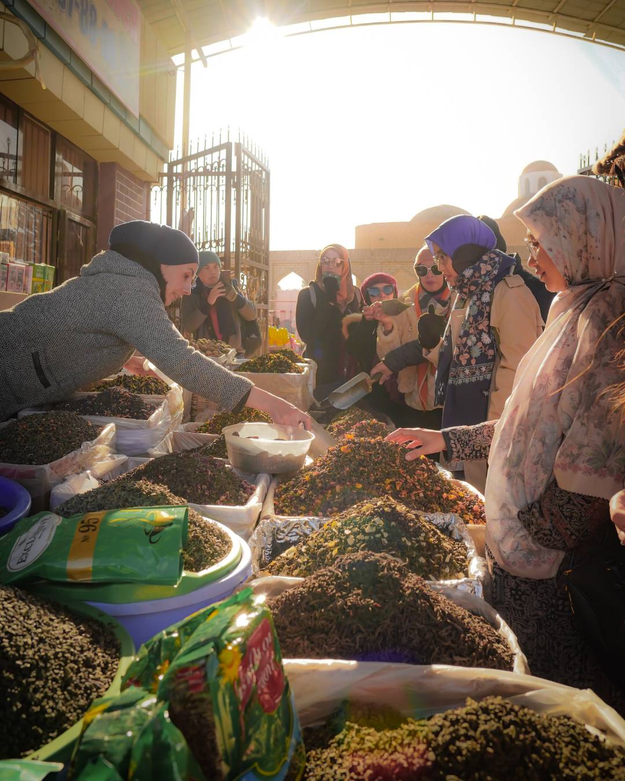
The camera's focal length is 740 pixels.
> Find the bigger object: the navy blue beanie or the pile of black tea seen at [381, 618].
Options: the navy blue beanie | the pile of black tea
the pile of black tea
